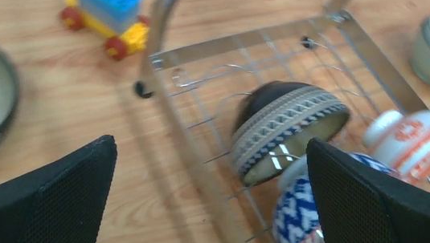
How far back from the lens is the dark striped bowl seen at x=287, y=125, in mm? 258
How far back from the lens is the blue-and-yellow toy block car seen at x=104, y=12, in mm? 370
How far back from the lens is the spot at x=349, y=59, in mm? 518
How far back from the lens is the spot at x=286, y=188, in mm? 276
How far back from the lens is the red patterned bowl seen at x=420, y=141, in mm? 296
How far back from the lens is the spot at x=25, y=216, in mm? 76
